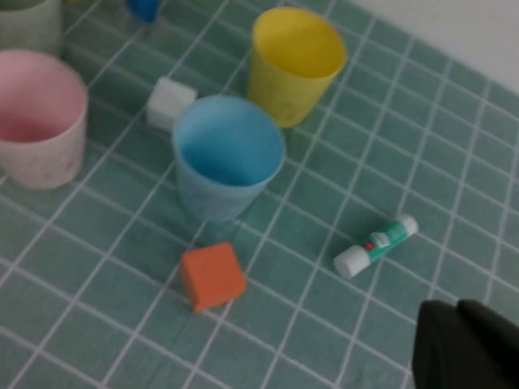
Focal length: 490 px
Input: Would a ruler show the light blue cup at 229,147 as wider than 0.2m? Write 1 for yes and 0 for no.
Output: 0
Input: Work out how far the white foam cube at 172,96 is from the camera's viewpoint. Answer in metres. Digits only.
Output: 0.427
Input: From where the camera stands, is the yellow cup at 300,54 or the pale pink cup at 44,95 closer?
Output: pale pink cup
Input: Q: distance between the yellow cup at 300,54 and the light blue cup at 229,147 in metres? Digits only.
Output: 0.122
